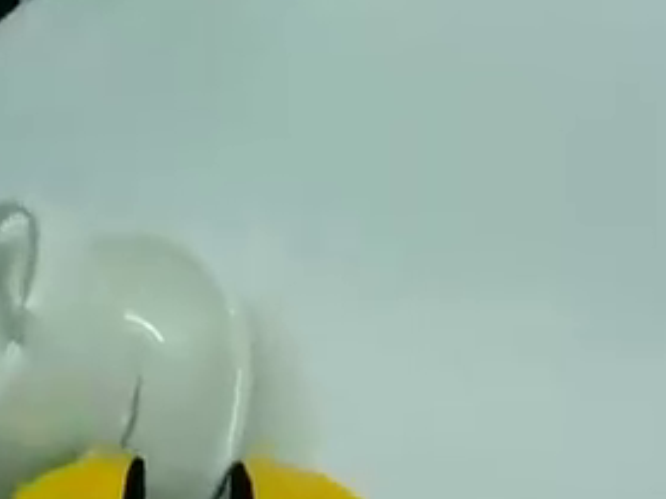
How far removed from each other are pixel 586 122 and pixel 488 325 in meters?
0.09

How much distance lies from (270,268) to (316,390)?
0.05m

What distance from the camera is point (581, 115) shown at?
16.6 centimetres

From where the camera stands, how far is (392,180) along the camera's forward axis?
181 mm

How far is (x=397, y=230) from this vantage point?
0.17 meters

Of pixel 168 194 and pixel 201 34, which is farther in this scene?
pixel 201 34

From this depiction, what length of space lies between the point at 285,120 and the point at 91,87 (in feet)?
0.73

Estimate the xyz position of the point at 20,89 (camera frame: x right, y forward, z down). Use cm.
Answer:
(-33.0, 44.7, -17.6)

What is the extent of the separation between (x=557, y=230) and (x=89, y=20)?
561mm

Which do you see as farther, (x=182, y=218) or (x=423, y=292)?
(x=182, y=218)

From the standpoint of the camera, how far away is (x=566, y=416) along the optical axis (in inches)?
4.45

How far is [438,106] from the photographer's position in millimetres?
195

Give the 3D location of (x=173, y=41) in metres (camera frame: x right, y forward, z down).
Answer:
(-0.113, 0.339, -0.156)

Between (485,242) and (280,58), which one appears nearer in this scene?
(485,242)

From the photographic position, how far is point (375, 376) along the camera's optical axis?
13.8 centimetres

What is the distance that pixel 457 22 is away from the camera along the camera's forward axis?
226 mm

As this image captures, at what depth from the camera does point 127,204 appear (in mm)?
231

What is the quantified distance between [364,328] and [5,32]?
1013 mm

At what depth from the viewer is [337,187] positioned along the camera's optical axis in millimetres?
188

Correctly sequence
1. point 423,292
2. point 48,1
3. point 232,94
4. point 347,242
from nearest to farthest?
point 423,292, point 347,242, point 232,94, point 48,1

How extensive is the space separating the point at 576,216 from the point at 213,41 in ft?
0.85

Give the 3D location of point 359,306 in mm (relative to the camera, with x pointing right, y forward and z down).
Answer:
(8, 154, 17)

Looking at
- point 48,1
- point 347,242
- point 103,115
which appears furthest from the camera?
point 48,1
